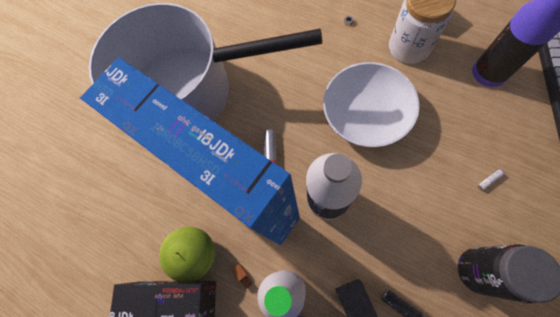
- Depth order question: does the battery near <490, 179> come after point <524, 246> going away from the camera? (yes/no)
- yes
- What's the distance between the pot near <182, 53> and the bolt near <399, 304>? A rough figure will do.
- 0.58 m
- i need the depth for the bolt near <399, 304>
A rough figure will do.
- 0.44 m
- How far from the battery near <490, 179> is point <160, 233>? A rough figure will do.
- 0.53 m
- Measure how much further back the pot near <182, 53> is relative to the bottle near <332, 185>. A rough figure will do.
- 0.26 m
